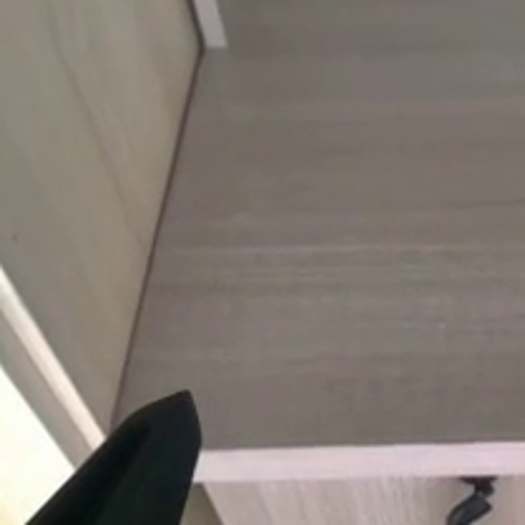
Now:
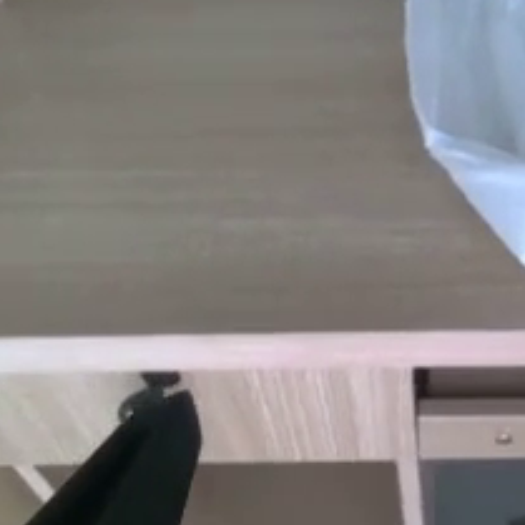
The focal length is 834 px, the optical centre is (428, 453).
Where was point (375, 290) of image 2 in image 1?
out of view
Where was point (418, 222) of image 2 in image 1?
out of view
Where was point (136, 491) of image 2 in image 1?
on the gripper
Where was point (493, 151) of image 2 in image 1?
out of view
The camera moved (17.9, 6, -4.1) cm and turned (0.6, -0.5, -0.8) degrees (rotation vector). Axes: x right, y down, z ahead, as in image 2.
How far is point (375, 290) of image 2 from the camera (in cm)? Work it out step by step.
Match in image 1: out of view, so can't triangulate
Estimated depth ≈ 43.4 cm
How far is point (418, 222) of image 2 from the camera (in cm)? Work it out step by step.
Match in image 1: out of view, so can't triangulate
Estimated depth ≈ 46.2 cm
